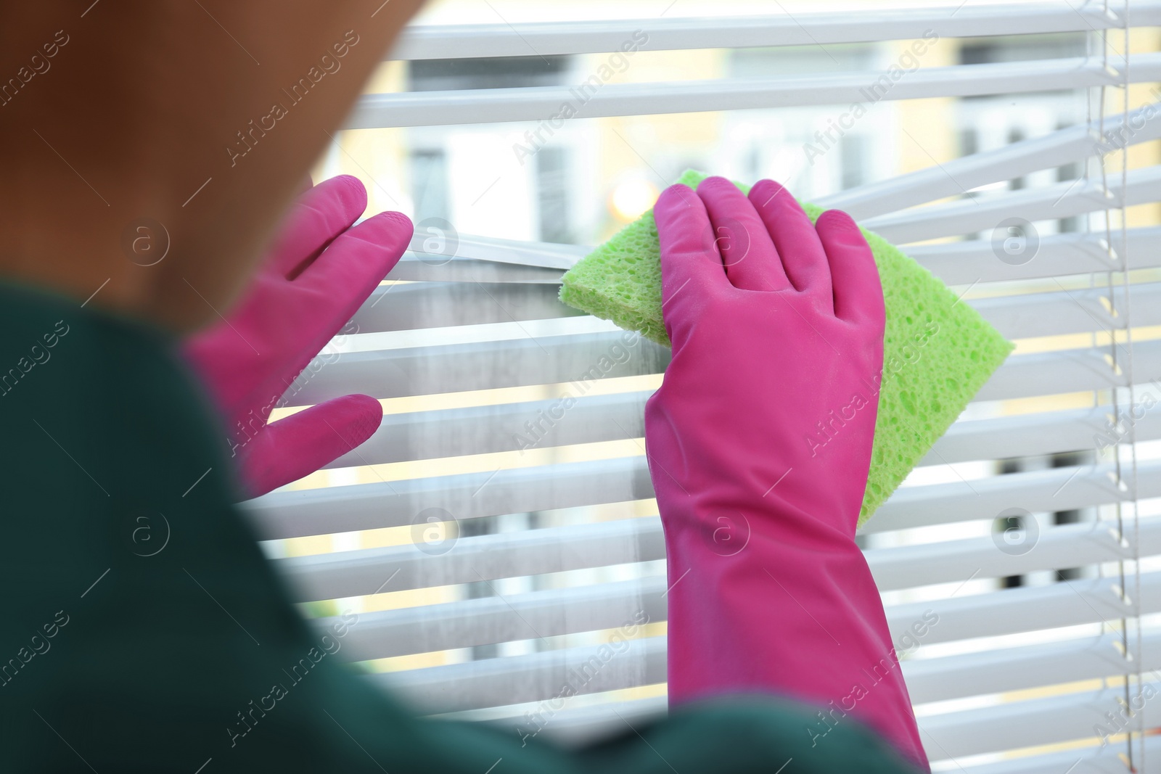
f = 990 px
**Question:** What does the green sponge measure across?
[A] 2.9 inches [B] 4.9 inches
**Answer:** [B]

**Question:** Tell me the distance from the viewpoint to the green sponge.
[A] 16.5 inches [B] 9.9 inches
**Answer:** [A]

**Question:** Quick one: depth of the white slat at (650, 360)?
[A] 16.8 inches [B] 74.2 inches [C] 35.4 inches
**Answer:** [A]

